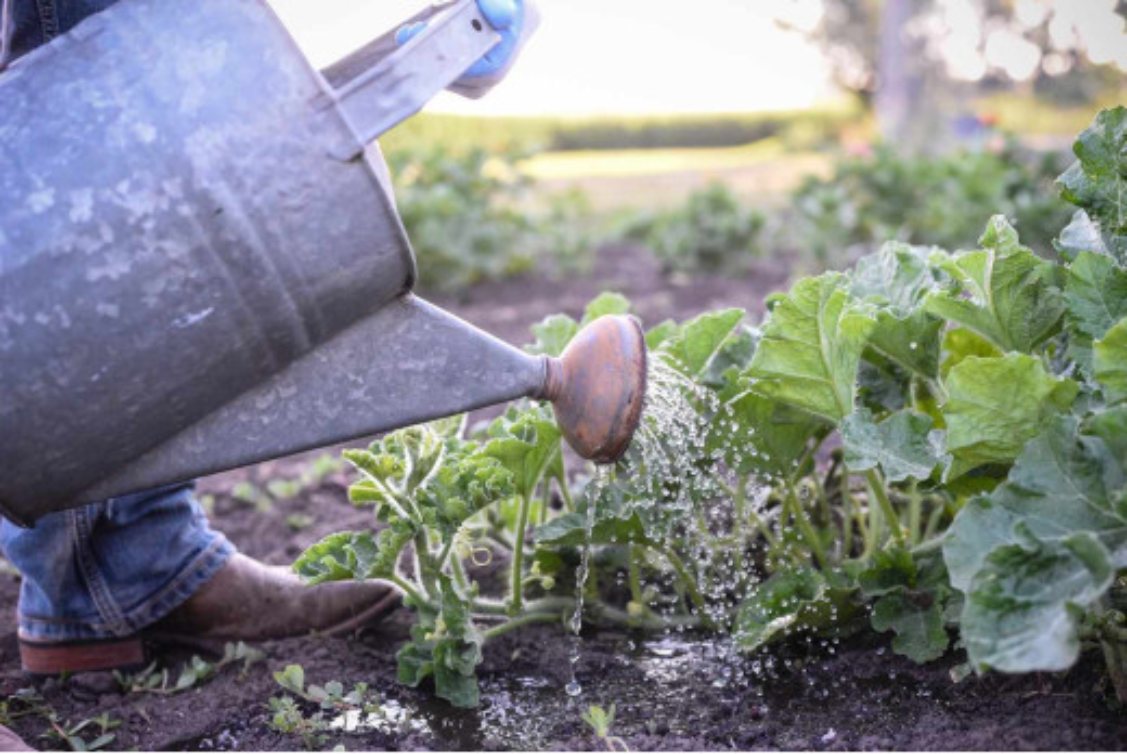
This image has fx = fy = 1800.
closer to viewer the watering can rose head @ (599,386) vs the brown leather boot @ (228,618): watering can rose head
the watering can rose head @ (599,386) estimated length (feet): 0.3
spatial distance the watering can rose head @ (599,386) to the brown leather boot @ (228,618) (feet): 1.3
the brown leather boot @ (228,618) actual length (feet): 1.0
